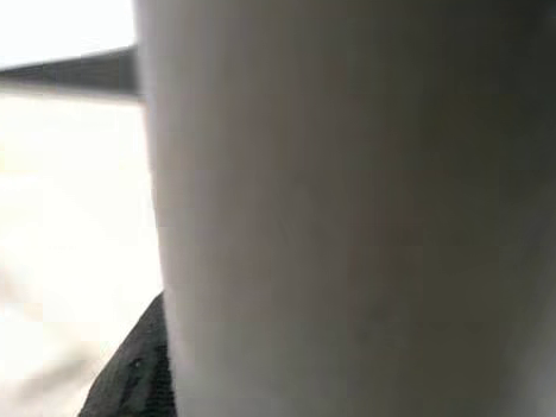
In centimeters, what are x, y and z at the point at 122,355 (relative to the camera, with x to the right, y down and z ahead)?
(-2.3, 2.1, 6.9)

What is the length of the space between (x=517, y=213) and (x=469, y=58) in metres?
0.017

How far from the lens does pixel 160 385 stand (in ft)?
0.209

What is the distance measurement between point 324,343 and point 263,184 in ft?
0.065

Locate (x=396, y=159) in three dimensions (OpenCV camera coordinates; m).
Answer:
(0.012, -0.005, 0.048)

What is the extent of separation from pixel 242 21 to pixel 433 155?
23 millimetres

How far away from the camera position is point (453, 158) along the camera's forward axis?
47 millimetres

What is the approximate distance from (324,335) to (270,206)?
1.6cm

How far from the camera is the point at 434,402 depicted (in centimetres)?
5.7

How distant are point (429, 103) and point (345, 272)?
1.9cm

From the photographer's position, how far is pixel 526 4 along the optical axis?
0.044 meters

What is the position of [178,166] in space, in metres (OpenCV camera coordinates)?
(-0.013, -0.005, 0.062)

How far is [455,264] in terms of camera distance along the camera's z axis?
0.051 meters

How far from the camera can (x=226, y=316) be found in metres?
0.061

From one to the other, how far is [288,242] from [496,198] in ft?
0.072

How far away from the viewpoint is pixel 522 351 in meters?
0.060

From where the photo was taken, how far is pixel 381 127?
0.047 m

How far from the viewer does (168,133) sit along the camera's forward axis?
0.205 feet
